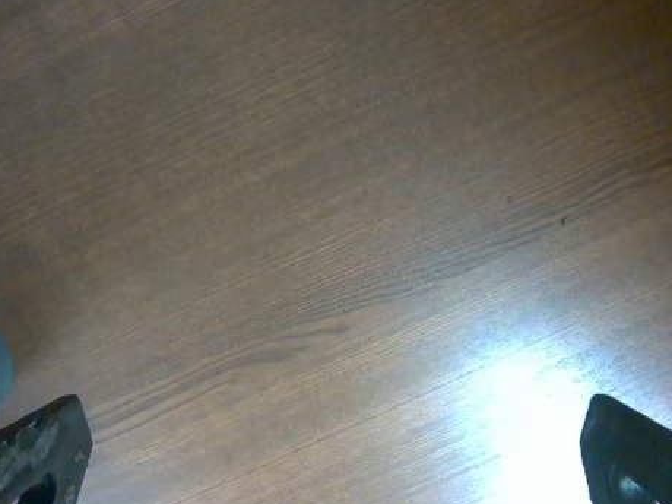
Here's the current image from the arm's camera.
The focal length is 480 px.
Where along the depth axis is the spot at pixel (91,322), counting from the camera? Reply in plain English.
Around 36.1 centimeters.

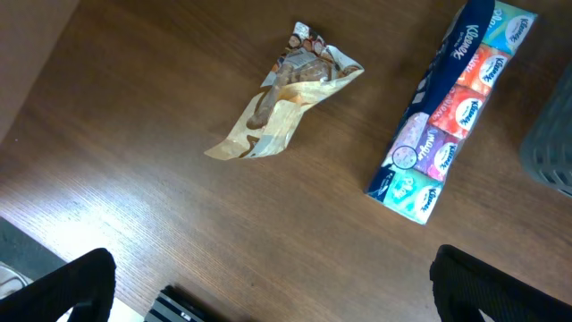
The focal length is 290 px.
Where along the depth axis is the spot at pixel (272,262), counting from the camera? Reply in plain English.
Around 39.8 centimeters.

